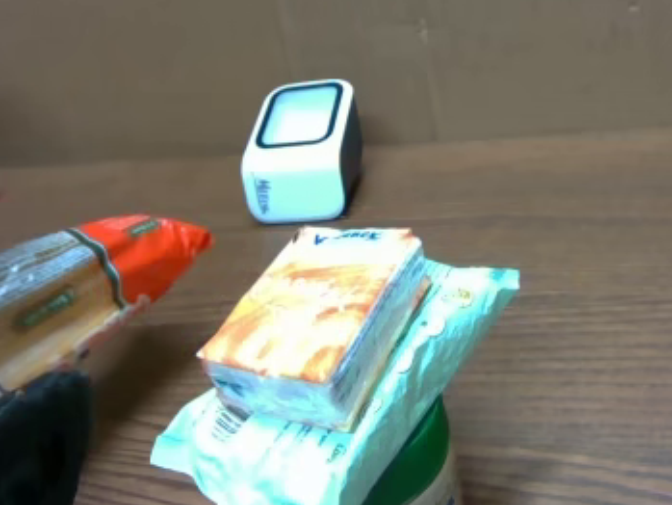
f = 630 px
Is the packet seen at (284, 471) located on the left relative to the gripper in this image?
yes
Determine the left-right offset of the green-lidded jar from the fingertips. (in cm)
0.8 centimeters right
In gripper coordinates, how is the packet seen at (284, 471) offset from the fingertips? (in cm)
3.3 centimeters left, 8.7 centimeters down and 6.2 centimeters forward
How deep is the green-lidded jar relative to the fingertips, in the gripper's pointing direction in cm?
7.8 centimeters
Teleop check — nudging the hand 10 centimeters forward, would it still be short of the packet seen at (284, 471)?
no
